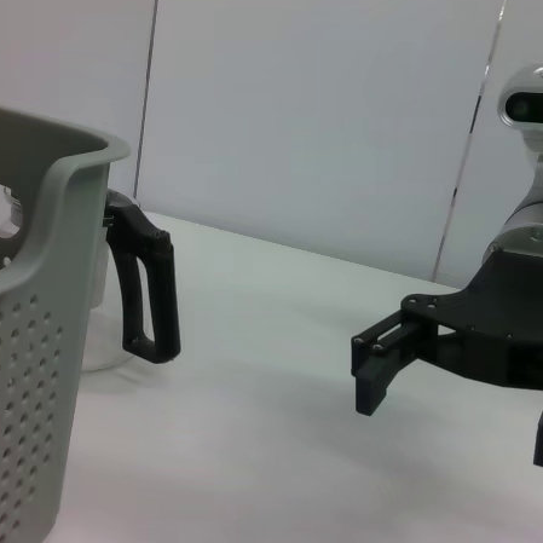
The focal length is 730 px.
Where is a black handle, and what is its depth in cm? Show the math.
Location: (134, 240)
Opposite edges: (133, 204), (158, 363)
Apparent size = √((158 − 133)² + (363 − 204)²) = 161 px
Actual size ≈ 11.1 cm
Depth = focal length × actual size ÷ apparent size = 730 × 11.1 ÷ 161 = 50.3 cm
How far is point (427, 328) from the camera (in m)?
0.406
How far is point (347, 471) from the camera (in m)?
0.456
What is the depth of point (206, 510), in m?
0.397
